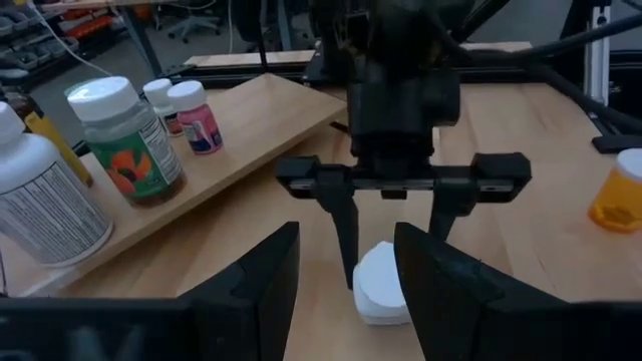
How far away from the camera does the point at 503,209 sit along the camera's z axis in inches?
13.13

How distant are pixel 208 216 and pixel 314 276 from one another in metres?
0.151

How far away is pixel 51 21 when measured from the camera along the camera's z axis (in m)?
3.311

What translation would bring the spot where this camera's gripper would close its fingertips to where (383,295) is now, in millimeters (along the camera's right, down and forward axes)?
(30, 56, 107)

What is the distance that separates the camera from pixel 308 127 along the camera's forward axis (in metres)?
0.408

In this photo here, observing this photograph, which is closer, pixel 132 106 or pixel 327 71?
pixel 132 106

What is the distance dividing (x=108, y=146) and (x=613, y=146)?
1.740 feet

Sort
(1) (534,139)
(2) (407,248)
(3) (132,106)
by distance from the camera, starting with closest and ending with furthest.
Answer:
(2) (407,248), (3) (132,106), (1) (534,139)

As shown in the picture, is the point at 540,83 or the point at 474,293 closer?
the point at 474,293

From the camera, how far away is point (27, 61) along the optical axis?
306.5cm

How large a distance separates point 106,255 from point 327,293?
202 millimetres

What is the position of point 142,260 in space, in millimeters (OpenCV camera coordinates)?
(-186, 80, 332)

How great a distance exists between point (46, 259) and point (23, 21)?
4.176 m

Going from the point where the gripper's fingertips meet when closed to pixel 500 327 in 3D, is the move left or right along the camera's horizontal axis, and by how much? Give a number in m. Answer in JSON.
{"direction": "right", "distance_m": 0.021}

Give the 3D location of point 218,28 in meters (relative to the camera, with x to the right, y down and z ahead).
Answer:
(-1.226, -1.803, 3.764)

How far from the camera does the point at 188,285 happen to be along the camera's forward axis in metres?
0.304

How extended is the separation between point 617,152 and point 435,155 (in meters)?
0.205

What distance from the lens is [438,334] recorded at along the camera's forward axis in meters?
0.078

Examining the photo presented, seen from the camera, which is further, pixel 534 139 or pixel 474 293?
pixel 534 139

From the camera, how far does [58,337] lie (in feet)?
0.110

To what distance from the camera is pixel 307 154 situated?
1.447 feet

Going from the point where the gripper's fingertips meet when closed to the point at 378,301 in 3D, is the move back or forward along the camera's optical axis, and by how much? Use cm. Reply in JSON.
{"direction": "forward", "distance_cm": 10.4}

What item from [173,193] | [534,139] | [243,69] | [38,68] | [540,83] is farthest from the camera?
[38,68]

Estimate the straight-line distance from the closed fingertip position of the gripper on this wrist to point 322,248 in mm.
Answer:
217

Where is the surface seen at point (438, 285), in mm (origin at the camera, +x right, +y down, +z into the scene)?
(27, 24, 77)

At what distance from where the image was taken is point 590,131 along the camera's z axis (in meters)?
0.414

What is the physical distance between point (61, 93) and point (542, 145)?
12.439ft
